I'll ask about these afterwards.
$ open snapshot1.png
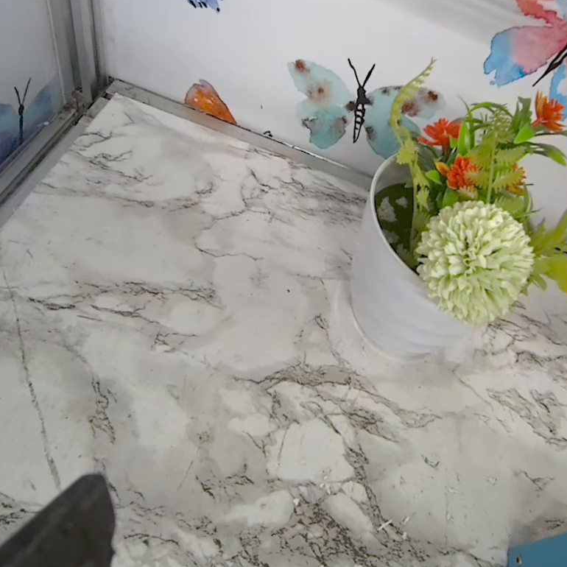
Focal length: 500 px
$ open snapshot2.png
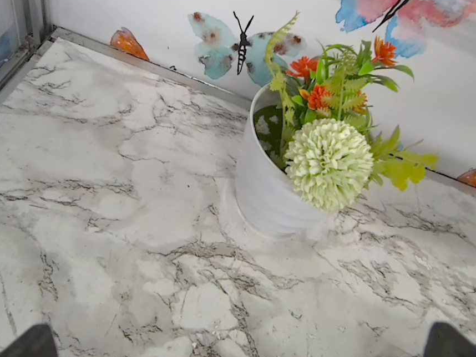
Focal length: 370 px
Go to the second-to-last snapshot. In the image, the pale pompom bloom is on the right.
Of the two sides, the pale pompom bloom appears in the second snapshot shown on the right.
